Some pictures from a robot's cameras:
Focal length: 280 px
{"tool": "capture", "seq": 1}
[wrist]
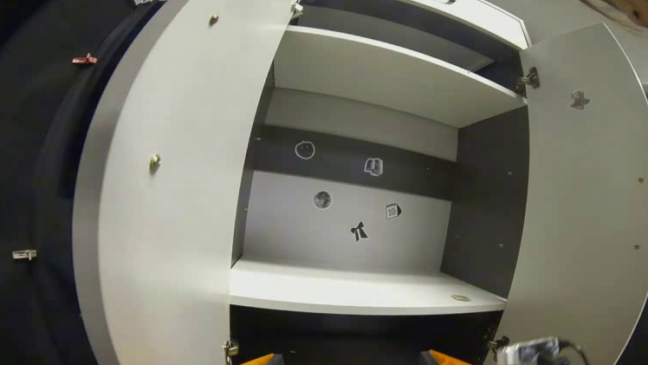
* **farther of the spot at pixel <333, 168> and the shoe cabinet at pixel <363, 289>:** spot at pixel <333, 168>
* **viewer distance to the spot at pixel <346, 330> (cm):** 57.7
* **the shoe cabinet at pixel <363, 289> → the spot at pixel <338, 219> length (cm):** 23.4
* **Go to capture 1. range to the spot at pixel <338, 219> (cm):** 63.2
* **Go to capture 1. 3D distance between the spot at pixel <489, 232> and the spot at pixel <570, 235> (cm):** 21.8
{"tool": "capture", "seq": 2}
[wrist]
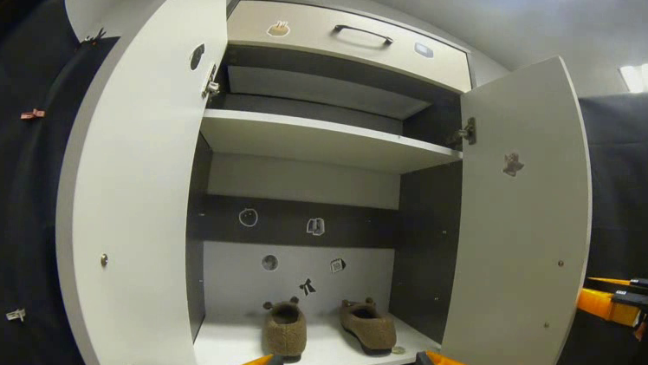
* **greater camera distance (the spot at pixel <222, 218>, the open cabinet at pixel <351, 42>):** spot at pixel <222, 218>
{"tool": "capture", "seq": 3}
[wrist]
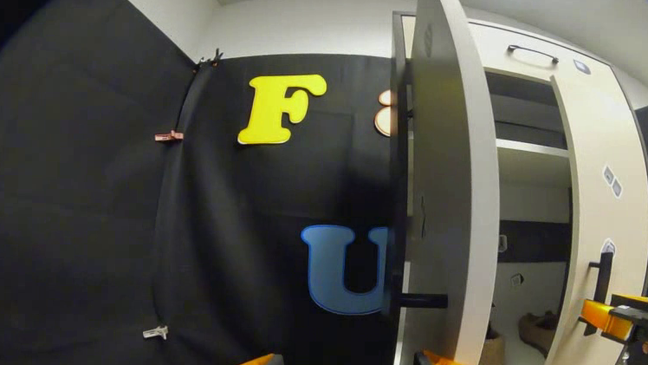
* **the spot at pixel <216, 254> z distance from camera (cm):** 83.5
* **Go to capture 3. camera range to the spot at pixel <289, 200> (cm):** 89.8
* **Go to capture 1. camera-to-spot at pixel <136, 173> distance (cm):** 10.3
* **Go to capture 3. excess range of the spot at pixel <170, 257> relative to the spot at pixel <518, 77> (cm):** 39.1
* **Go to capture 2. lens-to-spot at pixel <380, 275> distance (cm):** 71.0
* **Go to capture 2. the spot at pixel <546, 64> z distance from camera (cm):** 30.6
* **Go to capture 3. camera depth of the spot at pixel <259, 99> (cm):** 97.3
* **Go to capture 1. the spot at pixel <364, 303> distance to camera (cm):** 35.5
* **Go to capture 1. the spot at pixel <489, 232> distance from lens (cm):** 50.0
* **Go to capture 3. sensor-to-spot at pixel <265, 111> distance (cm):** 96.2
